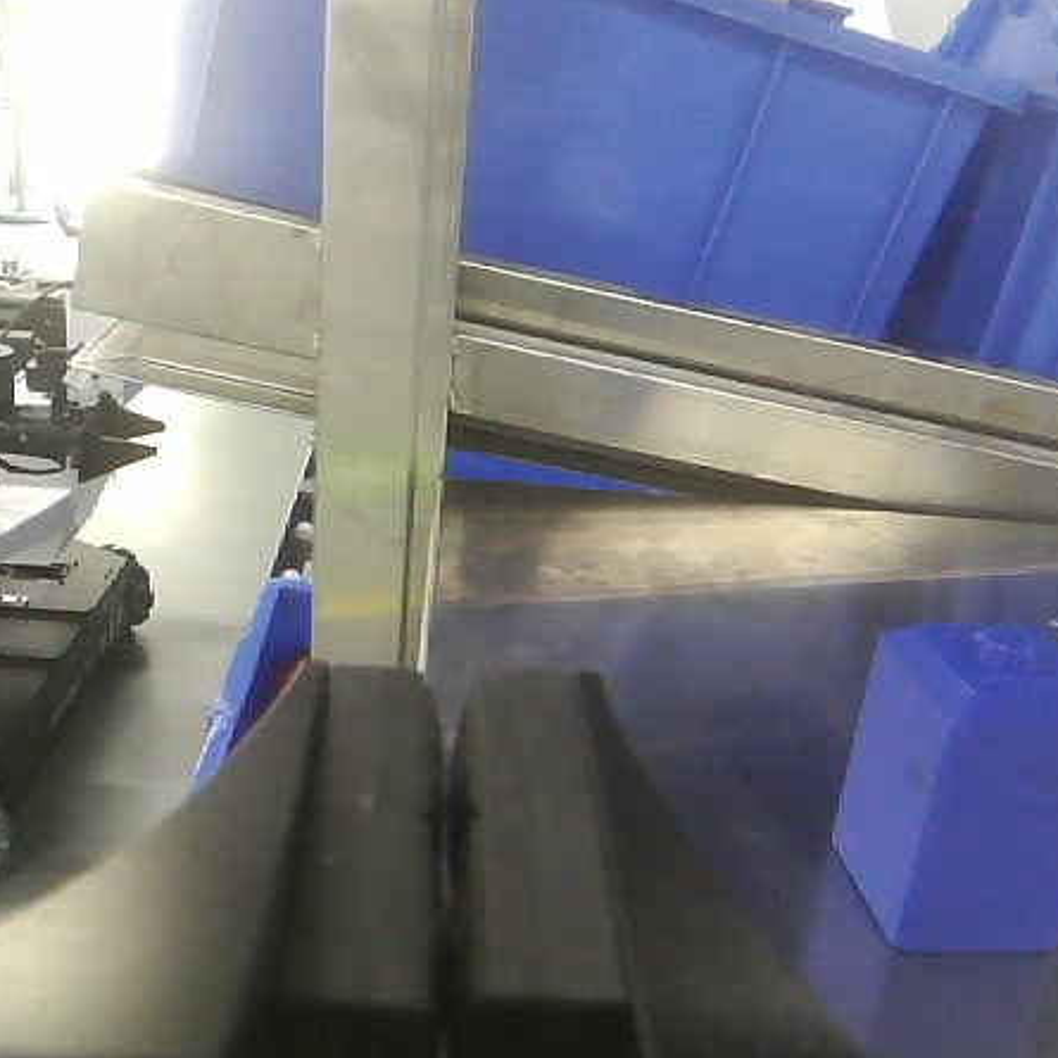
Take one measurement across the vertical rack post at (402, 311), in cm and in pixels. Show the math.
True size ≈ 6.0 cm
Edge pixels: (322, 307), (453, 314)
Apparent size = √((453 − 322)² + (314 − 307)²) = 131 px
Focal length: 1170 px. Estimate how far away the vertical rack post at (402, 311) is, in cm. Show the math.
Depth = focal length × true size / apparent size = 1170 × 6.0 / 131 = 53.6 cm
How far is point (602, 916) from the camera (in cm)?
7.6
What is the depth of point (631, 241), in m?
0.64
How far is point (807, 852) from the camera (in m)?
0.32
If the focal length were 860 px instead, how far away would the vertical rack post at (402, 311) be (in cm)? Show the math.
Depth = focal length × true size / apparent size = 860 × 6.0 / 131 = 39.4 cm
